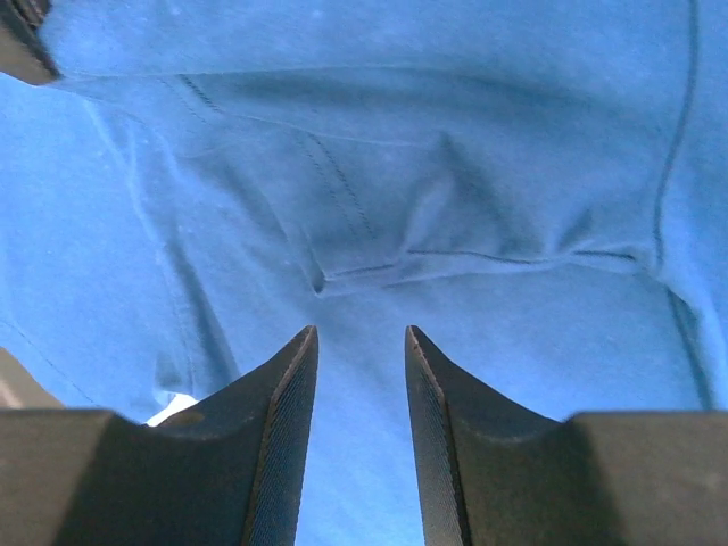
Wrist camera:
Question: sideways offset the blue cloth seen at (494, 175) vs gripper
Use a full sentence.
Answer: The off-center distance of the blue cloth from the gripper centerline is 45 millimeters right.

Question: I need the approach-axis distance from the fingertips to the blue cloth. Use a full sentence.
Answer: Along the gripper's pointing direction, the blue cloth lies ahead of the fingertips by 44 millimeters.

